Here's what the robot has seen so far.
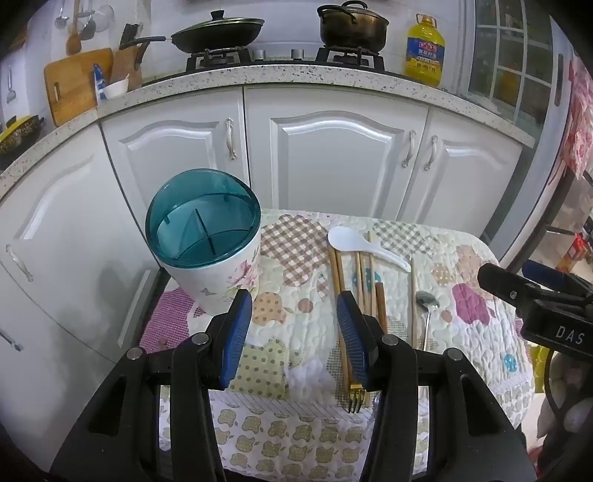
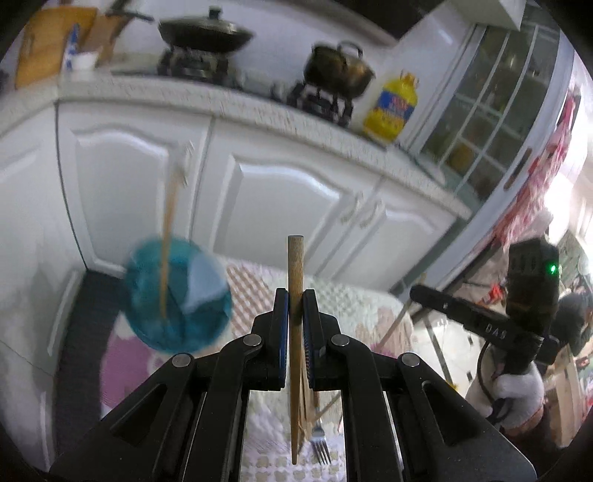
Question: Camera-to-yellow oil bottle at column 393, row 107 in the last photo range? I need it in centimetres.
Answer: 78.7 centimeters

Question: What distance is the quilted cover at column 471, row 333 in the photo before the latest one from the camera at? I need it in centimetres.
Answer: 23.3 centimeters

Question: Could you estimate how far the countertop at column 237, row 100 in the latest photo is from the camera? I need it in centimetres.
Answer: 36.1 centimeters

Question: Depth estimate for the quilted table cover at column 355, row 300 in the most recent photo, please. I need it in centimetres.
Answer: 47.6 centimeters

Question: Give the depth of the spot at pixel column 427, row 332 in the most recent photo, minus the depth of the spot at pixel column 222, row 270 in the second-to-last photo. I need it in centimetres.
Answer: 108.0 centimeters

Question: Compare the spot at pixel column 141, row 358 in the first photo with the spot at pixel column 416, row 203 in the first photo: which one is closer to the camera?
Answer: The spot at pixel column 141, row 358 in the first photo

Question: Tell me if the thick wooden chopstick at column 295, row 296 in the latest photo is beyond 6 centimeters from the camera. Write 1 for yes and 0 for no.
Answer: 1

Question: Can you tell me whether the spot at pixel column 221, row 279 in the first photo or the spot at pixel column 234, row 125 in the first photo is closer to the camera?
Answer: The spot at pixel column 221, row 279 in the first photo

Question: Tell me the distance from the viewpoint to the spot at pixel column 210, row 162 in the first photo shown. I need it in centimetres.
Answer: 53.9 centimeters

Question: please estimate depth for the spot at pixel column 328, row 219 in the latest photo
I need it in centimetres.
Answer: 64.4 centimeters

